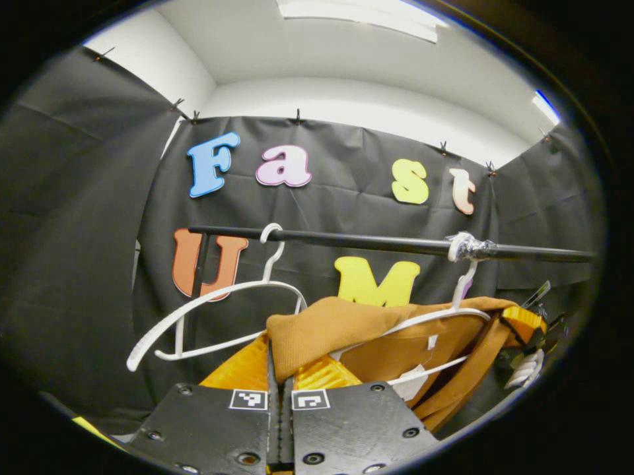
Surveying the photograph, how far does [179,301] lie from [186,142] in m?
0.786

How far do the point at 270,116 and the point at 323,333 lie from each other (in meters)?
1.043

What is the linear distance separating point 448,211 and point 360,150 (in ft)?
1.554

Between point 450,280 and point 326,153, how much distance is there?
764 millimetres

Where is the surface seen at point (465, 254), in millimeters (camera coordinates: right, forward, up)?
(152, 176, -18)

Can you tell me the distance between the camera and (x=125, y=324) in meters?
0.504

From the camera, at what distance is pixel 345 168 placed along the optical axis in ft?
2.596

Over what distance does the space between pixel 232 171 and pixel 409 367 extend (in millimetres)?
840

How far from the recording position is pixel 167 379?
56.9cm

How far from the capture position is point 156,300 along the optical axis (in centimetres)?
63.2

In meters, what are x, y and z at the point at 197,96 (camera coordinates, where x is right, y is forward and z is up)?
(-0.929, 1.194, 1.364)

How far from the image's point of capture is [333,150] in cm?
81.0

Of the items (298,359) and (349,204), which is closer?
(298,359)

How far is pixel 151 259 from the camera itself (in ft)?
2.123

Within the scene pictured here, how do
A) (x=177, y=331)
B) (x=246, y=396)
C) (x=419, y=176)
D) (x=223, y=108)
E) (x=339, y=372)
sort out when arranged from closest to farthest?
(x=246, y=396)
(x=339, y=372)
(x=177, y=331)
(x=419, y=176)
(x=223, y=108)

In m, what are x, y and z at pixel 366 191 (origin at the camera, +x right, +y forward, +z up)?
(0.187, 0.771, 0.193)

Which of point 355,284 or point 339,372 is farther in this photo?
point 355,284

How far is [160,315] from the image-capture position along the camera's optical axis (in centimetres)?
62.6

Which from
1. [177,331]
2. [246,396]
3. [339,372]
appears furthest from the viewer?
[177,331]

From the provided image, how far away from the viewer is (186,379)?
0.592m

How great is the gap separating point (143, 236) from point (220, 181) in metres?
0.411

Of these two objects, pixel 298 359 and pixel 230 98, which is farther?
pixel 230 98

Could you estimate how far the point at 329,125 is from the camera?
2.760ft
